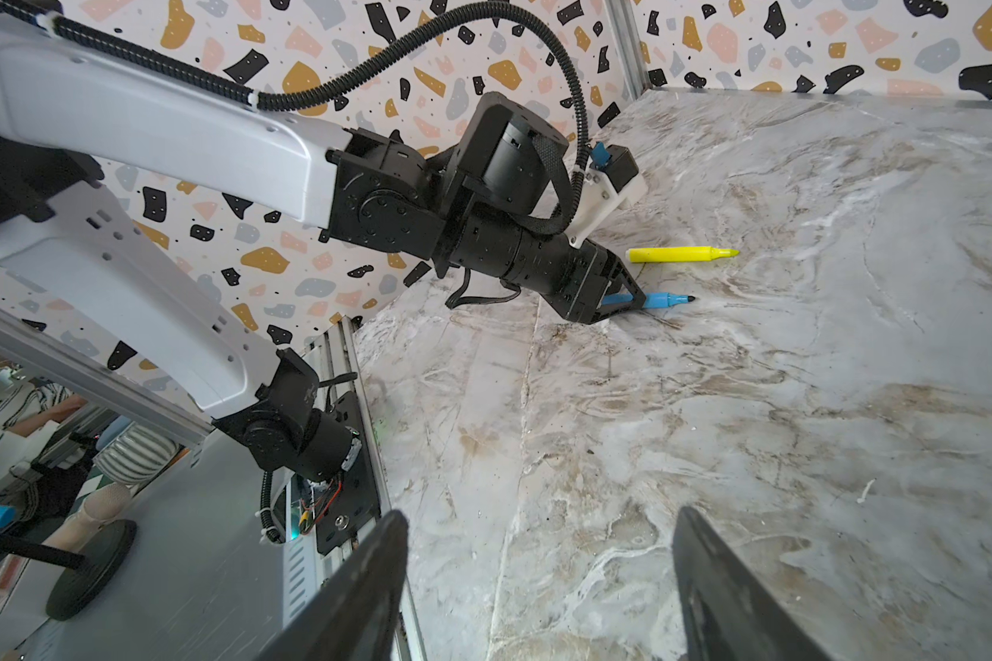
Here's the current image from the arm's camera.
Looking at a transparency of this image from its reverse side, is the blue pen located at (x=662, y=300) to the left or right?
left

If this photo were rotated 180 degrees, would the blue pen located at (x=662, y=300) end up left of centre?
yes

